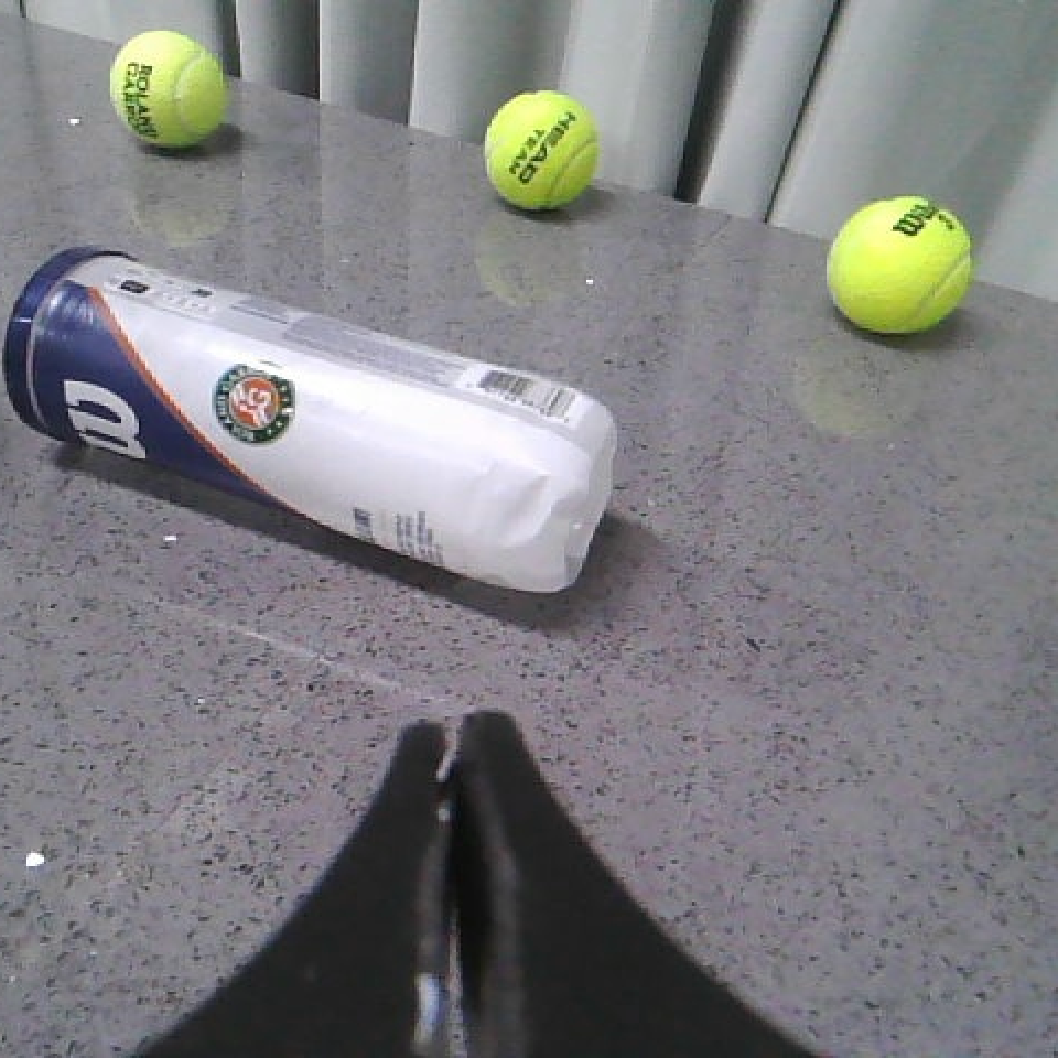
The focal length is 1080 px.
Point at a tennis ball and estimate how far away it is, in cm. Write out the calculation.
Pixel: (538, 144)
Opposite edges: (486, 149), (598, 149)
Size in pixels = 598 - 486 = 112 px
Actual size ≈ 6.4 cm
Distance from the camera = focal length * actual size / size in pixels = 1080 * 6.4 / 112 = 61.7 cm
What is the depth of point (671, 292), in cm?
58.0
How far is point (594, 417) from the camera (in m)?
0.353
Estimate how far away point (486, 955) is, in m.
0.086
